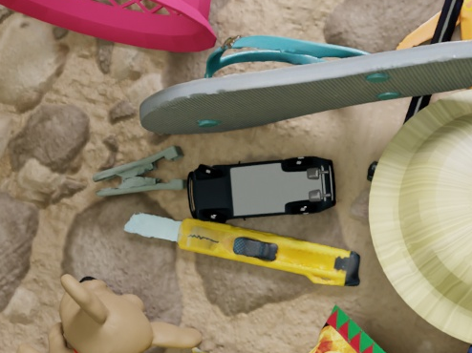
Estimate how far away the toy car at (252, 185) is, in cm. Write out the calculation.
Edges: (188, 195), (335, 183)
Physical size across the view ≈ 11.1 cm
Size in pixels = √((335 - 188)² + (195 - 183)²) = 147 px
Focal length ≈ 880 px
Depth = focal length · physical size / size in pixels = 880 · 11.1 / 147 = 66.4 cm
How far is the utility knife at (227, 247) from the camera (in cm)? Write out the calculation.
Edges: (126, 222), (358, 272)
Physical size across the view ≈ 18.3 cm
Size in pixels = √((358 - 126)² + (272 - 222)²) = 237 px
Depth = focal length · physical size / size in pixels = 880 · 18.3 / 237 = 67.9 cm
